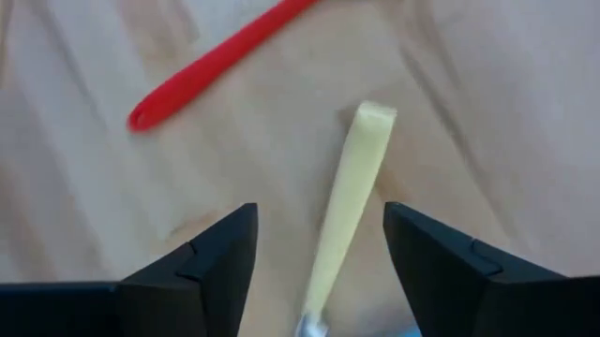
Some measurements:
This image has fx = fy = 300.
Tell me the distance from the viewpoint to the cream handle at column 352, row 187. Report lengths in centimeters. 14.9 cm
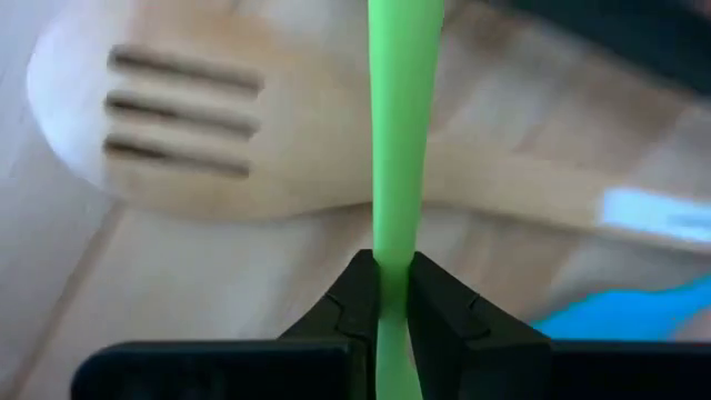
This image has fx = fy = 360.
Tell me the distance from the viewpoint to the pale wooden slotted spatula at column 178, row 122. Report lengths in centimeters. 10.3 cm
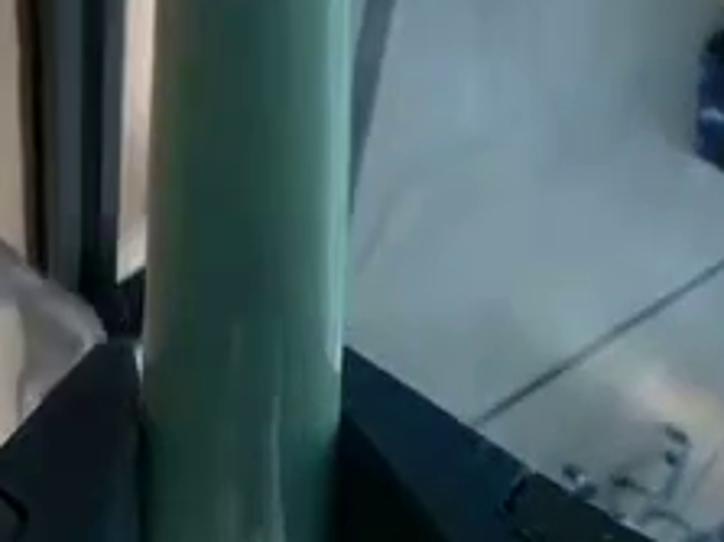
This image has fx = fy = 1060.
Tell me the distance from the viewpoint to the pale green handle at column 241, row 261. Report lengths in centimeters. 8.4 cm
